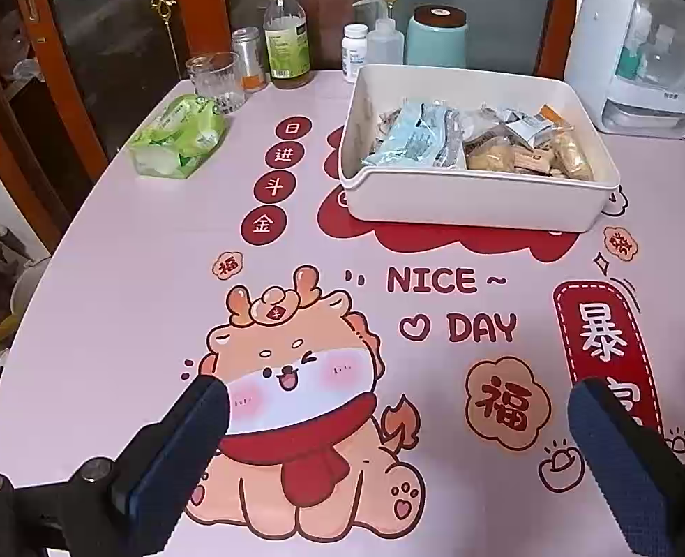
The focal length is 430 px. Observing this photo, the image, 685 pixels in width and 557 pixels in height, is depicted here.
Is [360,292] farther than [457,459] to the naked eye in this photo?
Yes

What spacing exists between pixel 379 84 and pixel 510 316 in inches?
15.09

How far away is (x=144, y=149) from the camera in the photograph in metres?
0.54

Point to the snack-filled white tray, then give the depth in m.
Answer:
(467, 208), 0.445 m

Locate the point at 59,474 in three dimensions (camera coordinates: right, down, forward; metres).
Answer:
(-0.287, 0.194, 0.325)

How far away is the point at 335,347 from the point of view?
15.63 inches

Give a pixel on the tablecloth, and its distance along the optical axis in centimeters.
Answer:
[118,292], 45.3 centimeters

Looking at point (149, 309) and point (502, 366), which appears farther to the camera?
point (149, 309)

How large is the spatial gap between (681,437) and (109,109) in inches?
48.48

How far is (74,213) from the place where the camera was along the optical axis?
124.1 cm

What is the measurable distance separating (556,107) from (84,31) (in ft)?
3.19

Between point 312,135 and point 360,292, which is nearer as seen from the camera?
point 360,292

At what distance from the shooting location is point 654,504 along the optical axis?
5.7 centimetres

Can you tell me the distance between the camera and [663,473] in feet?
0.20

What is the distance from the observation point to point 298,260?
46.2cm

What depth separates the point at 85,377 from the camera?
0.39 meters

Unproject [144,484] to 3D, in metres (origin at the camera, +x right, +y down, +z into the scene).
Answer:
(-0.040, 0.040, 0.071)

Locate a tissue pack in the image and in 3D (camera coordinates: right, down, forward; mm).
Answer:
(178, 135), at (-242, -203, 566)

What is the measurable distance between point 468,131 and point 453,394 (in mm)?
306

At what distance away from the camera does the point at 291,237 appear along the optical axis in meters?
0.48
